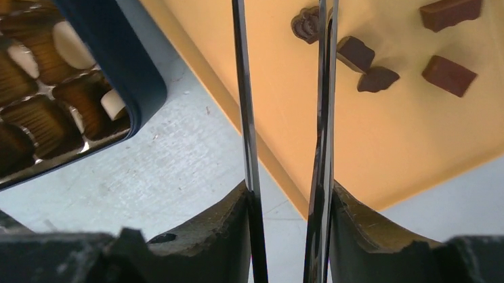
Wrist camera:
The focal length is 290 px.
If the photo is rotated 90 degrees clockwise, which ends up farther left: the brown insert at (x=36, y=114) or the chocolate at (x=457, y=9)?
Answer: the brown insert
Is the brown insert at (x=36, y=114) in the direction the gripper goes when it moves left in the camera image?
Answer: yes
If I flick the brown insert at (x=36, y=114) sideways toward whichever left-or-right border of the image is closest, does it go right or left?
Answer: left
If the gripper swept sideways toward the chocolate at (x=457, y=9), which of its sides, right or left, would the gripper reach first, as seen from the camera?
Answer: left
